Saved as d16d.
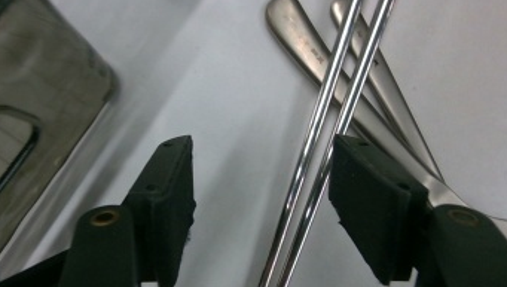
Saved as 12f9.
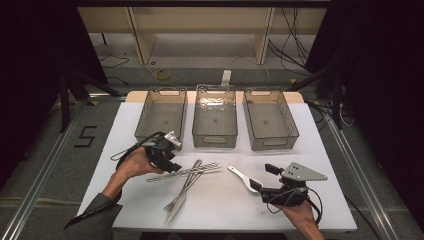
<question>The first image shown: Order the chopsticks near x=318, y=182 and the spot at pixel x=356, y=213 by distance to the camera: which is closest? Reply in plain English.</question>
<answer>The spot at pixel x=356, y=213 is the nearer one.</answer>
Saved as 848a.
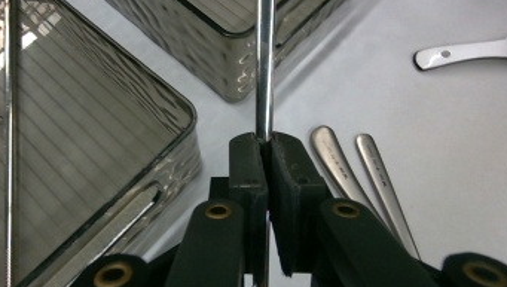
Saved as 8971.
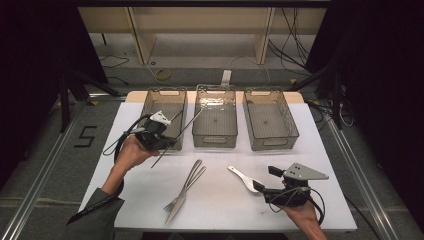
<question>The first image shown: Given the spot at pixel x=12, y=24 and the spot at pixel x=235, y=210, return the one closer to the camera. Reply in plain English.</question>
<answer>That would be the spot at pixel x=12, y=24.</answer>
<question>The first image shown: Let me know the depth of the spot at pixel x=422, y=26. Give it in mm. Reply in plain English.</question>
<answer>The camera is 160 millimeters from the spot at pixel x=422, y=26.</answer>
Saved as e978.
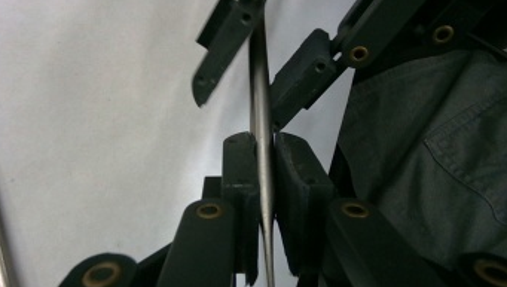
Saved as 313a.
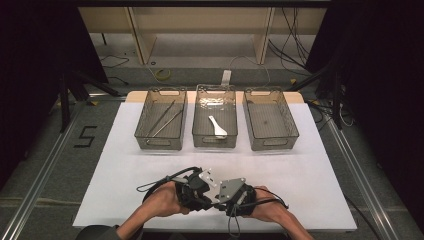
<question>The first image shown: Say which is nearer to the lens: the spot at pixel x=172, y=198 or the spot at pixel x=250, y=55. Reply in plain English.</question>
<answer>The spot at pixel x=172, y=198.</answer>
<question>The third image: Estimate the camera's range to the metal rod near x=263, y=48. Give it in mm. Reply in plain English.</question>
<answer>85 millimeters.</answer>
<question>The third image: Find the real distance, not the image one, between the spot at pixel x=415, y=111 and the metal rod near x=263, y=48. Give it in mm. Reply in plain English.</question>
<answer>Approximately 191 millimeters.</answer>
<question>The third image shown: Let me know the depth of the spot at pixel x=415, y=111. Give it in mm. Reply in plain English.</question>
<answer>Maybe 238 millimeters.</answer>
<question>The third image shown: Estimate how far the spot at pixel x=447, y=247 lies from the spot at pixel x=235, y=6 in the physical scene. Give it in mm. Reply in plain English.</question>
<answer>Roughly 228 millimeters.</answer>
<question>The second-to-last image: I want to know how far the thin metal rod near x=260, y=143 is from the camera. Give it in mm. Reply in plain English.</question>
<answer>It's about 94 millimeters away.</answer>
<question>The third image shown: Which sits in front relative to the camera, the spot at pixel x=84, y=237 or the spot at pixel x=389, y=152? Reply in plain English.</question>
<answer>The spot at pixel x=84, y=237, I think.</answer>
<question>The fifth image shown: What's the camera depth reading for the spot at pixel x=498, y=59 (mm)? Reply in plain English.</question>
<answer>Depth: 262 millimeters.</answer>
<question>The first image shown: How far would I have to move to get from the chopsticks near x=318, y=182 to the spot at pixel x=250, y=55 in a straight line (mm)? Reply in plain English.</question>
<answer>My estimate is 67 millimeters.</answer>
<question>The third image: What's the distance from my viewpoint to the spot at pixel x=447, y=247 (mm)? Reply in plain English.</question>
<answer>I'd say 208 millimeters.</answer>
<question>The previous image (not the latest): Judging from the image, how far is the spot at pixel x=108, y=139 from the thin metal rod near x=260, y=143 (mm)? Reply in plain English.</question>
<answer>93 millimeters</answer>
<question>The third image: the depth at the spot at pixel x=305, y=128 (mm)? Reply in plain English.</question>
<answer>Close to 228 millimeters.</answer>
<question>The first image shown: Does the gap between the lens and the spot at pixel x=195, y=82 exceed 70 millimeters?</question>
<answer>Yes.</answer>
